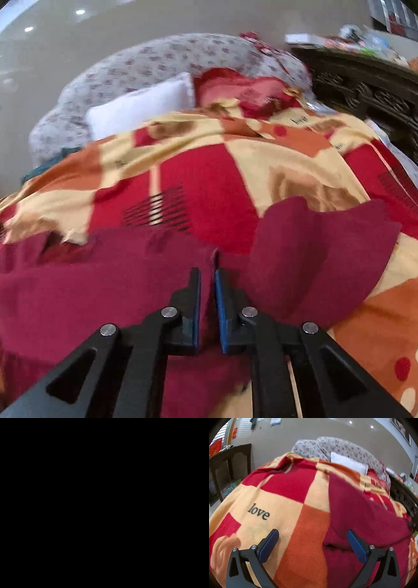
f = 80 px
A straight line from the surface at (358, 467) to the patterned blanket at (282, 504) would be 76.5 centimeters long.
Measured from the camera, the surface at (331, 543) is 11.4 centimeters away.
The distance between the camera and the patterned blanket at (282, 504) comes out to 15.2 centimeters.
As for the surface at (358, 467) and the surface at (326, 569), the farther away is the surface at (358, 467).
Of the surface at (261, 526) and the surface at (312, 477), the one with the larger depth is the surface at (312, 477).
The distance from the camera to the surface at (291, 493) is 17.2 centimeters.
The surface at (311, 529) sits 13.6 centimeters from the camera.
The distance of the surface at (326, 569) from the surface at (312, 477) is about 23.4 centimeters.
